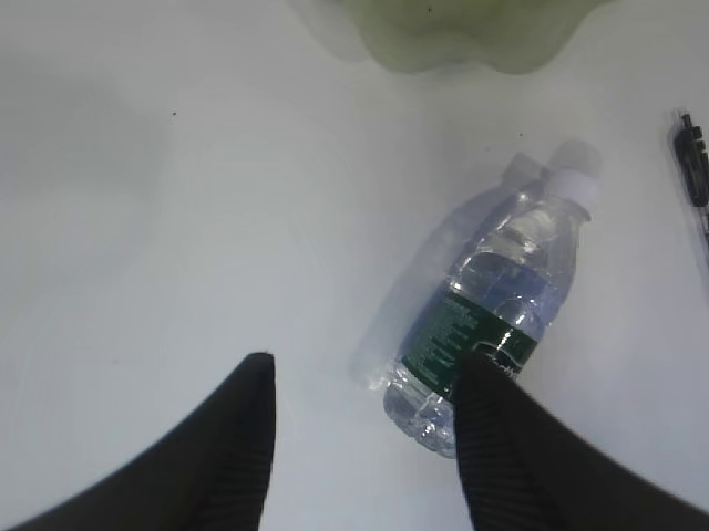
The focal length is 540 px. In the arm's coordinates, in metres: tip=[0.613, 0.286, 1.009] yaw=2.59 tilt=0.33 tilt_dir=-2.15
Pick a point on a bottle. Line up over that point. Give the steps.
Bottle: at (503, 292)
Where the gripper would land: (357, 283)
Gap right in the image ≈ 0.079 m
Gap up in the image ≈ 0.001 m
Image right, in the arm's axes = (cos(yaw), sin(yaw)) = (cos(2.59), sin(2.59)) = (-0.852, 0.524)
Image up, in the arm's axes = (-sin(yaw), cos(yaw)) = (-0.524, -0.852)
Move = gap right * image right + gap up * image up = 0.079 * (-0.852, 0.524) + 0.001 * (-0.524, -0.852) = (-0.068, 0.041) m
Target = tip + move = (0.613, 0.286) + (-0.068, 0.041) = (0.545, 0.327) m
Distance to move = sqrt((-0.068)^2 + 0.041^2) = 0.079 m
Lined up before moving (within 0.02 m)? 0.079 >= 0.02, so no
